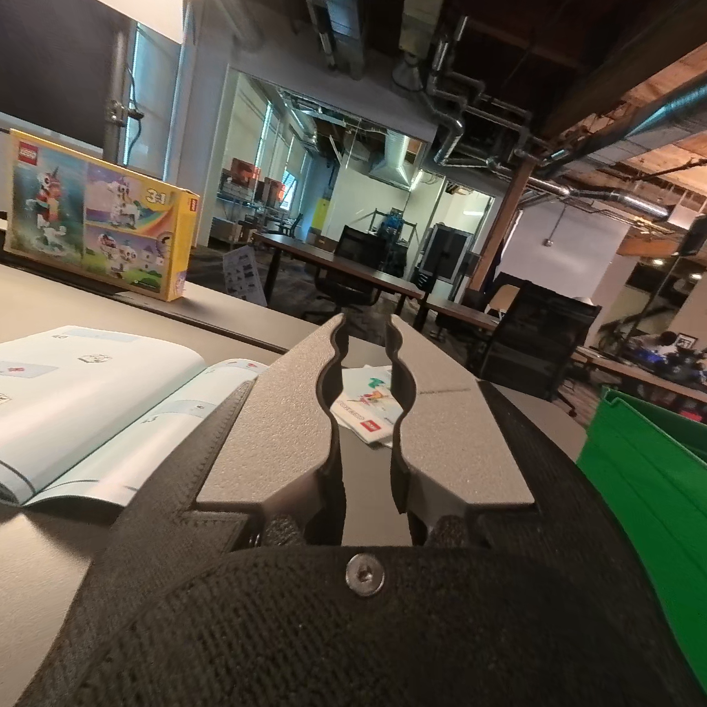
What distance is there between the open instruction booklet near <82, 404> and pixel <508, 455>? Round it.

roughly 24 cm

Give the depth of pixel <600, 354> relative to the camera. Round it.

roughly 272 cm

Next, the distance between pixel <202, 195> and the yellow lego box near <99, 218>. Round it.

roughly 510 cm

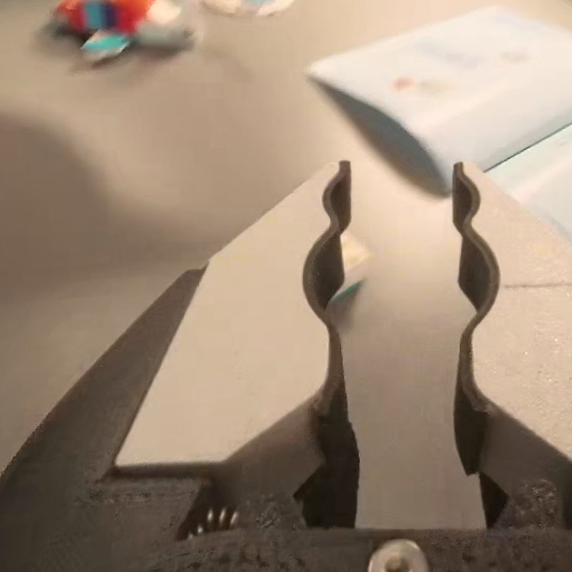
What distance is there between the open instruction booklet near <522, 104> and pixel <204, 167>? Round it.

roughly 18 cm

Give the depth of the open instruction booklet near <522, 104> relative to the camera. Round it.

roughly 26 cm

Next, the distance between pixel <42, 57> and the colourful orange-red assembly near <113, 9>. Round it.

roughly 5 cm

